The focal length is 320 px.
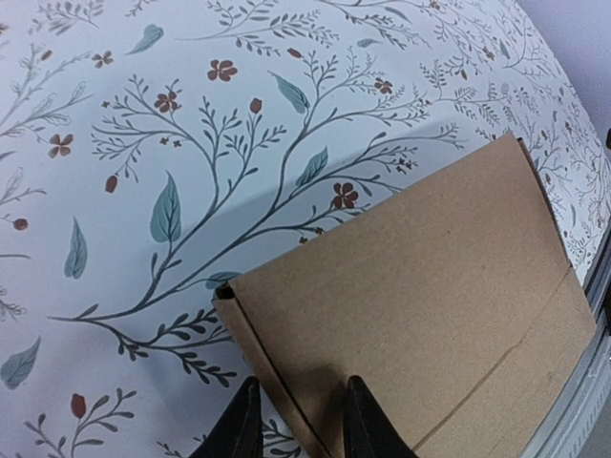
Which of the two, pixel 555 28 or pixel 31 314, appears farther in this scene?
pixel 555 28

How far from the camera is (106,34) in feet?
0.466

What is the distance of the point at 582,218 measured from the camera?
27.0 centimetres

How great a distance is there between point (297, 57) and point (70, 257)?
164 mm

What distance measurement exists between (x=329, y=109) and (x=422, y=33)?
0.142 m

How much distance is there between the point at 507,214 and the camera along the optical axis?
0.133 m

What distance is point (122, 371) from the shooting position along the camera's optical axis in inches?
4.46

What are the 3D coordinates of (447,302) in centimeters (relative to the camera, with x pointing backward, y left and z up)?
(-11.2, -5.4, -3.0)

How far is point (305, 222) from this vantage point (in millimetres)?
157

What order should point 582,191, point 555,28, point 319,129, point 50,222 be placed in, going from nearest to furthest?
1. point 50,222
2. point 319,129
3. point 582,191
4. point 555,28

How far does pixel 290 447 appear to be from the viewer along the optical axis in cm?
12.8

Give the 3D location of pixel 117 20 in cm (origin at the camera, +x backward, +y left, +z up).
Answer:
(-14.6, 11.0, 12.1)

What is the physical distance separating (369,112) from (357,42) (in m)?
0.060

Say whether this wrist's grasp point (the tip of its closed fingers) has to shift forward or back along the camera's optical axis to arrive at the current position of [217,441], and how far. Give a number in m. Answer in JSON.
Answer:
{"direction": "back", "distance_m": 0.034}

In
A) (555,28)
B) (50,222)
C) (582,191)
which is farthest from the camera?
(555,28)

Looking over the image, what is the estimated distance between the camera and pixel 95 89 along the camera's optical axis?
0.442ft

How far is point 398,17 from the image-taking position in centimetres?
22.8

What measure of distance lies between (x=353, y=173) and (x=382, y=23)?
14.2 centimetres

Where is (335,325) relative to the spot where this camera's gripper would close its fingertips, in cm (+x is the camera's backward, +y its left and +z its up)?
(-0.4, -1.0, 2.1)

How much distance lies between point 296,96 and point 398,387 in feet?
0.496

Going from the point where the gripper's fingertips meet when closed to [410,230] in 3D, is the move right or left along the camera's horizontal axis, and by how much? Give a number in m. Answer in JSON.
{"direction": "right", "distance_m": 0.039}

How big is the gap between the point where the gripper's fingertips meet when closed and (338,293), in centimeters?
3.4

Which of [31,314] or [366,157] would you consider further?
[366,157]

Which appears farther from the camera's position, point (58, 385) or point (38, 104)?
point (38, 104)

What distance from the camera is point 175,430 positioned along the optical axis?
11.4 centimetres

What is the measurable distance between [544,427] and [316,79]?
327 millimetres

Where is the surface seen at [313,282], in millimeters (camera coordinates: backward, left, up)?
(-98, -3, -18)
